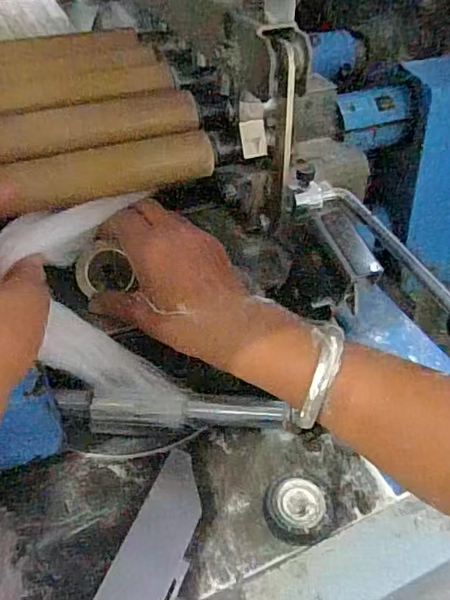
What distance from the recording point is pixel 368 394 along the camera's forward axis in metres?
0.278

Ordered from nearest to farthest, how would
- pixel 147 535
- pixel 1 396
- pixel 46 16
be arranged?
pixel 1 396
pixel 147 535
pixel 46 16

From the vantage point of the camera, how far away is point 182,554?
12.63 inches

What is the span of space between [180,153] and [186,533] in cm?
27.1

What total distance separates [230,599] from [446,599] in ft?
1.350

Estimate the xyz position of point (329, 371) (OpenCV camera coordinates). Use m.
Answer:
(0.061, 0.042, 0.288)

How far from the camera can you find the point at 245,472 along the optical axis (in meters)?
0.390

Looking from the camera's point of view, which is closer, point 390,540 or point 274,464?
point 390,540

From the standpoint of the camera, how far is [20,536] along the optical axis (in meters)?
0.348

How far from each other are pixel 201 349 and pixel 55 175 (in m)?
0.162

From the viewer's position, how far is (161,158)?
38.1 centimetres

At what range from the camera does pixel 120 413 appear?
0.371 metres

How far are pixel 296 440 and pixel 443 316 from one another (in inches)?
8.83

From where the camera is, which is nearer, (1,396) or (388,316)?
(1,396)

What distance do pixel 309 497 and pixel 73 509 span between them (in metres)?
0.176

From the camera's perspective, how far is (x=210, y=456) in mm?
398

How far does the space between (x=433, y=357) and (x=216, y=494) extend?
0.627 ft

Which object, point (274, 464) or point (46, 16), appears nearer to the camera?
point (274, 464)

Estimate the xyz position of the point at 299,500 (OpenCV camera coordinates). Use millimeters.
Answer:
(54, 147, 356)

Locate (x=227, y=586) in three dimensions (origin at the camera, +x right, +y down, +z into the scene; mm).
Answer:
(2, 194, 327)

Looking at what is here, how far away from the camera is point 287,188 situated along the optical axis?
35.8 cm

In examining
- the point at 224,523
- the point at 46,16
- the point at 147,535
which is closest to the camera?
the point at 147,535

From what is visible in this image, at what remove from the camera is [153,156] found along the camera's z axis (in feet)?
1.252
